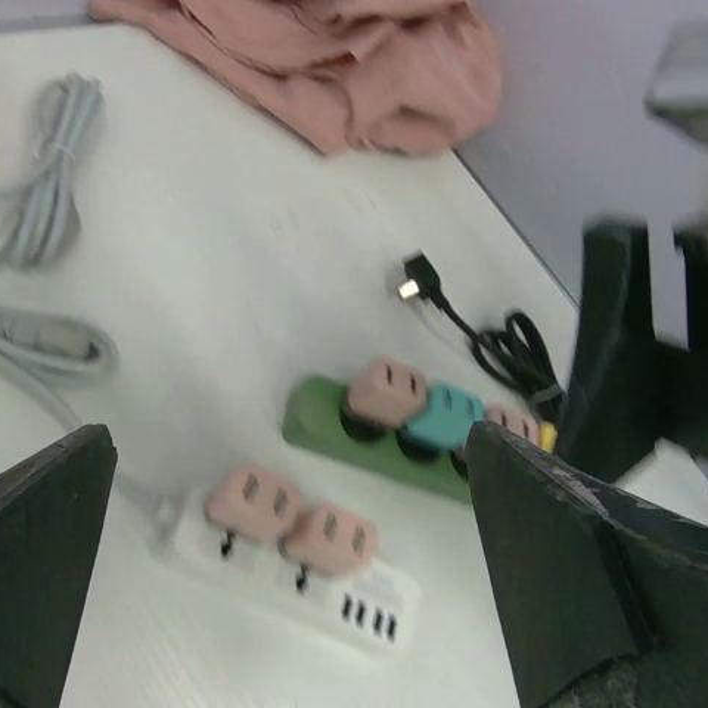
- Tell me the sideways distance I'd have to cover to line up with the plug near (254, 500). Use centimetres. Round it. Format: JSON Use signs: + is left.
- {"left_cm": 2}
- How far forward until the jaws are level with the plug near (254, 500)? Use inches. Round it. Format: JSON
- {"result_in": 3}
